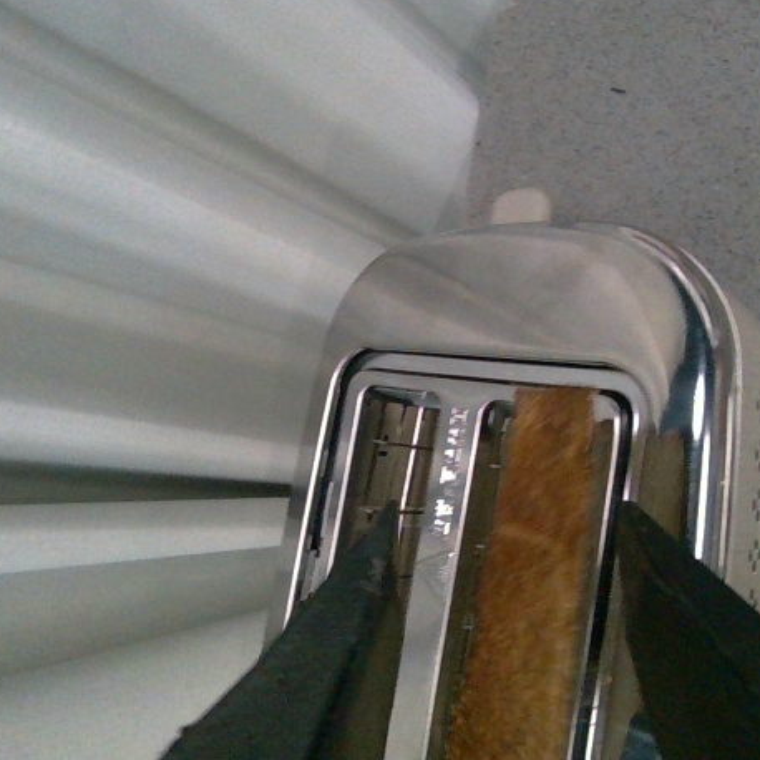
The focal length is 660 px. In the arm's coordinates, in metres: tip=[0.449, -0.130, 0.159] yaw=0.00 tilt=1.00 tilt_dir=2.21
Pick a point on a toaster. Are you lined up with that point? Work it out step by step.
Toaster: pixel (717, 428)
Spot straight below the gripper: (705, 520)
Error right in the image ≈ 0.005 m
Error up in the image ≈ 0.023 m
Image right, in the arm's axes = (cos(yaw), sin(yaw)) = (cos(0.00), sin(0.00)) = (1.000, 0.000)
Image up, in the arm's axes = (-sin(yaw), cos(yaw)) = (0.000, 1.000)
Move = error right × image right + error up × image up = 0.005 × (1.000, 0.000) + 0.023 × (0.000, 1.000) = (0.005, 0.023) m
New position = tip + move = (0.449, -0.130) + (0.005, 0.023) = (0.454, -0.107) m
Length of the move = √(0.005² + 0.023²) = 0.024 m
Lined up (within 0.02 m)? 0.024 ≥ 0.02, so no
